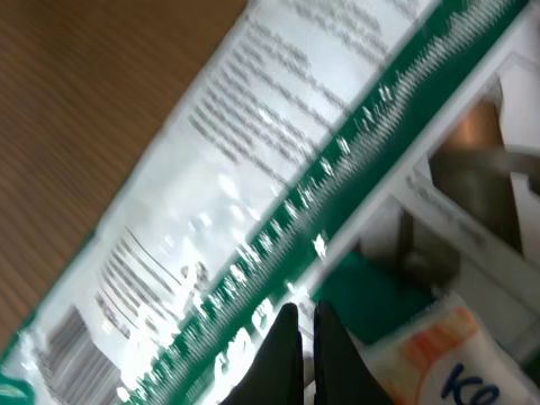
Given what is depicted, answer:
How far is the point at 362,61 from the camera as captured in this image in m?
0.101

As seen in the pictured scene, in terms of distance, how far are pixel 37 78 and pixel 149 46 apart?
0.058m

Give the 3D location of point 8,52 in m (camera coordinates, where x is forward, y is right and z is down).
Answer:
(0.173, -0.117, -0.067)

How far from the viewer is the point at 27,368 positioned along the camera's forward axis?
5.83 inches

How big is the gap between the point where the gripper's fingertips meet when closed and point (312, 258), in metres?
0.022

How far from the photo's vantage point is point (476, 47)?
90 mm

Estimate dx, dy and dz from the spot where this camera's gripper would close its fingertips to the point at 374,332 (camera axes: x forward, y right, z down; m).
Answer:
(0.007, 0.022, 0.003)

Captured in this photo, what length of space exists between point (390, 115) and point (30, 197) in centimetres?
15.5

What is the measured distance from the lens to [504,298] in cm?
8.9

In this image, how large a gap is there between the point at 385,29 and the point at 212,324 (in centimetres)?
10.1

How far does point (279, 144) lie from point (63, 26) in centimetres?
11.9

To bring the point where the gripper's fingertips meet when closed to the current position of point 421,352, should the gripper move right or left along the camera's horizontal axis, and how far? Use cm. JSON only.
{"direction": "right", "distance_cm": 3.2}

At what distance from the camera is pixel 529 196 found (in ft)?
0.282

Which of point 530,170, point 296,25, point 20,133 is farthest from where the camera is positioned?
point 20,133

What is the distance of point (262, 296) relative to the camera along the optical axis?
11.1 cm

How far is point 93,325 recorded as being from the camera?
133 millimetres

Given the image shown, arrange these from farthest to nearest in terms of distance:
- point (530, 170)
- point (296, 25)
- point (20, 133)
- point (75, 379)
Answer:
point (20, 133) → point (75, 379) → point (296, 25) → point (530, 170)

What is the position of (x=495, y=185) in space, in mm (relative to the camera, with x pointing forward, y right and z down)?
(88, 58, -4)

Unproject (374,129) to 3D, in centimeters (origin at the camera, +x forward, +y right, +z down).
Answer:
(9.9, 2.9, -2.0)

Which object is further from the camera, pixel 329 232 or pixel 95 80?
pixel 95 80

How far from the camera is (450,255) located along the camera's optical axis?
0.305ft

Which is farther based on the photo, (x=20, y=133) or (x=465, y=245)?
(x=20, y=133)

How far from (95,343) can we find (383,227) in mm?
107

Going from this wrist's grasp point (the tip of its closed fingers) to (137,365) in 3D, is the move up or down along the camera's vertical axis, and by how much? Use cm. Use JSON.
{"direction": "down", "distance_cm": 2.0}

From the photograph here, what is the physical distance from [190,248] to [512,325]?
0.094m

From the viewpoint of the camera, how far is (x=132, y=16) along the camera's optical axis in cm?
14.8

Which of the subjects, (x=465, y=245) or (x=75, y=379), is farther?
(x=75, y=379)
